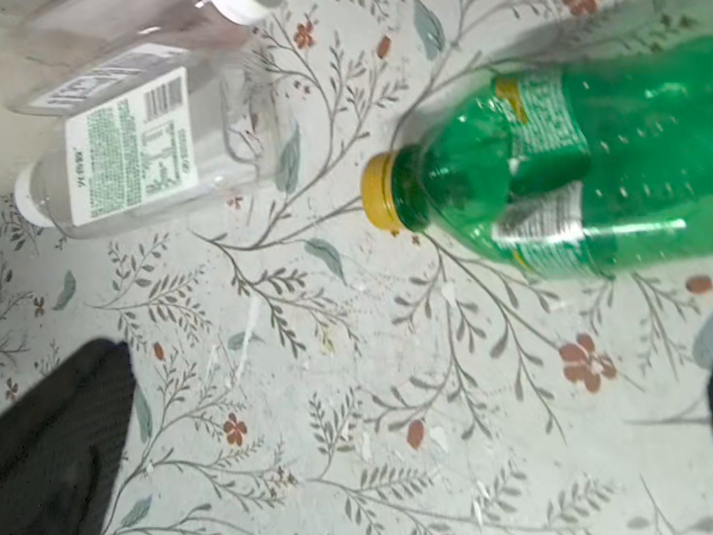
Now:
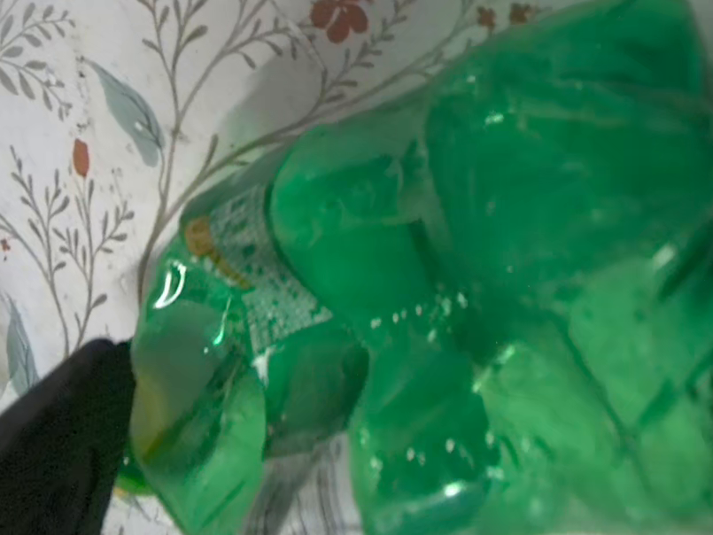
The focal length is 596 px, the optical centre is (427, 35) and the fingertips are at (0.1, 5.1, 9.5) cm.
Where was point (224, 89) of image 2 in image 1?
[495, 26]
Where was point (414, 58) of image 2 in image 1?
[618, 33]
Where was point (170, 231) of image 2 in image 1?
[438, 98]
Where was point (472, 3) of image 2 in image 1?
[660, 10]
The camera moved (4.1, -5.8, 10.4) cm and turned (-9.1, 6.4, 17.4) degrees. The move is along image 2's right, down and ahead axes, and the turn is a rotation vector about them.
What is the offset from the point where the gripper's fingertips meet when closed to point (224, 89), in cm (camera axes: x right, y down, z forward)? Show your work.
In image 1: (495, 26)
Lens distortion: small
Without the rotation = (495, 26) rotated by (9.1, -6.4, -17.4) degrees = (409, -78)
Disparity in x = 409 - 224 = 185 px
Pixels from centre = 409 - 427 = -18 px
Depth = (focal length × move right - pixels from centre × move ahead) / disparity = (596 × 4.1 - (-18) × 10.4) / 185 = (2443.6 - (-187.2)) / 185 = 2630.8 / 185 = 14.2 cm
Right of the camera = (x - centre x) × depth / focal length = (224 - 427) × 14.2 / 596 = -4.8 cm
Down from the camera = (y - centre y) × depth / focal length = (89 - 35) × 14.2 / 596 = 1.3 cm
Offset = (right, down, depth) - fingertips = (-4.8, 1.3, 14.2) - (0.1, 5.1, 9.5) = (-4.9, -3.8, 4.7) cm
If I closed now, would that point be between the fingertips? no
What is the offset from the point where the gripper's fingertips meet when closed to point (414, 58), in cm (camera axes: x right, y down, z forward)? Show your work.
In image 1: (618, 33)
Lens distortion: small
Without the rotation = (618, 33) rotated by (9.1, -6.4, -17.4) degrees = (527, -107)
Disparity in y = -107 - 58 = -165 px
Pixels from centre = -107 - 35 = -142 px
Depth = (focal length × move down - pixels from centre × move ahead) / disparity = (596 × (-5.8) - (-142) × 10.4) / (-165) = (-3456.8 - (-1476.8)) / (-165) = -1980 / (-165) = 12.0 cm
Right of the camera = (x - centre x) × depth / focal length = (414 - 427) × 12.0 / 596 = -0.3 cm
Down from the camera = (y - centre y) × depth / focal length = (58 - 35) × 12.0 / 596 = 0.5 cm
Offset = (right, down, depth) - fingertips = (-0.3, 0.5, 12.0) - (0.1, 5.1, 9.5) = (-0.4, -4.6, 2.5) cm
If I closed now, would that point be between the fingertips? no
